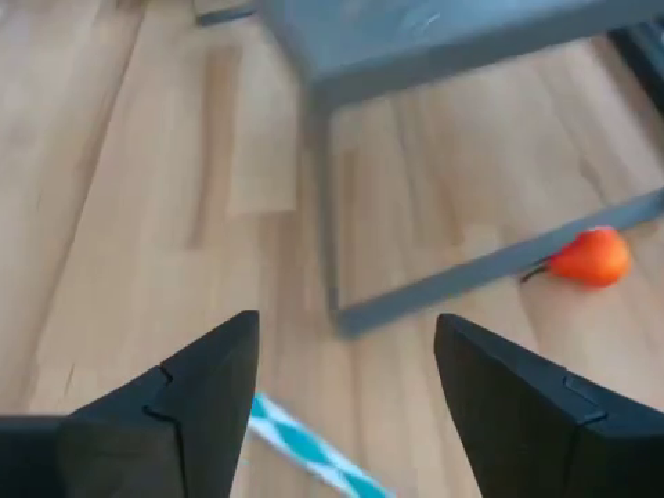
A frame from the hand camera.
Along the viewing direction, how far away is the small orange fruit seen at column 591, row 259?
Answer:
0.229 m
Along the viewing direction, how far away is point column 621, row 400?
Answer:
0.066 m
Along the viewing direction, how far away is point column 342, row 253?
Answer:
0.255 m
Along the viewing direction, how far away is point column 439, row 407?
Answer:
0.208 m
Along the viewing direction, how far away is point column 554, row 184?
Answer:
0.282 m
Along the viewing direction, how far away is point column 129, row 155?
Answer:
0.300 m
